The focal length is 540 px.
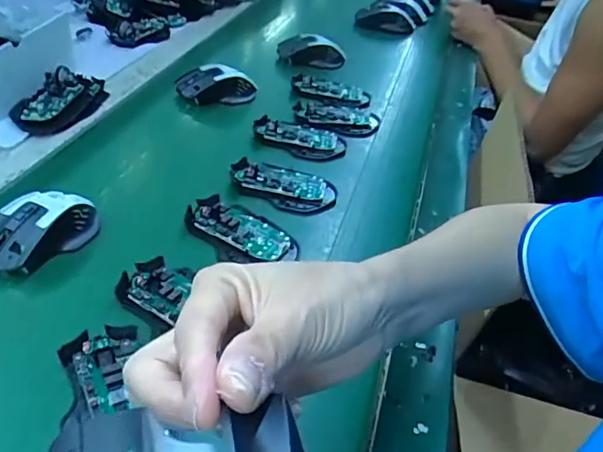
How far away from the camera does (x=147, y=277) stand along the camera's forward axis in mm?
450

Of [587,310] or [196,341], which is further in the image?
[587,310]

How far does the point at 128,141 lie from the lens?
0.685 metres

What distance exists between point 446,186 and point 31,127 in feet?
1.639

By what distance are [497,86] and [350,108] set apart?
20.06 inches

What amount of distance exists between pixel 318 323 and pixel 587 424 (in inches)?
17.56

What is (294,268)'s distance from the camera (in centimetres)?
22.6

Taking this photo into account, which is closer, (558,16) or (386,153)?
(386,153)

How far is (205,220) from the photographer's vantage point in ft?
1.677

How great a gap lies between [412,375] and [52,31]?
2.037 feet

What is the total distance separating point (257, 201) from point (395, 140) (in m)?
0.254

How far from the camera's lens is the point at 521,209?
398 millimetres

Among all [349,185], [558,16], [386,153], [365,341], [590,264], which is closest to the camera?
[365,341]

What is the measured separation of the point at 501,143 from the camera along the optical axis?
0.838m

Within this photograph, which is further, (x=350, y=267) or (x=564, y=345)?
(x=564, y=345)

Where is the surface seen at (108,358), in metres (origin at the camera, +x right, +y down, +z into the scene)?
(-0.139, 0.095, 0.381)

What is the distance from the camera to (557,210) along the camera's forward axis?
0.372 m

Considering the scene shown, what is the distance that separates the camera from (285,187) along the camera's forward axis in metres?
0.581

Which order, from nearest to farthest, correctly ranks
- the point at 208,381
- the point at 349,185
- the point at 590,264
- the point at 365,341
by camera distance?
1. the point at 208,381
2. the point at 365,341
3. the point at 590,264
4. the point at 349,185

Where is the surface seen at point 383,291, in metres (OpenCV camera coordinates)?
(0.036, 0.029, 0.240)

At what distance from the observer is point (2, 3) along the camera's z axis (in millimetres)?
659

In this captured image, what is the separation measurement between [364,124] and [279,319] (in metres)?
0.576

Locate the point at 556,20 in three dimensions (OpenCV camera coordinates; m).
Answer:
(0.452, -0.365, 0.981)
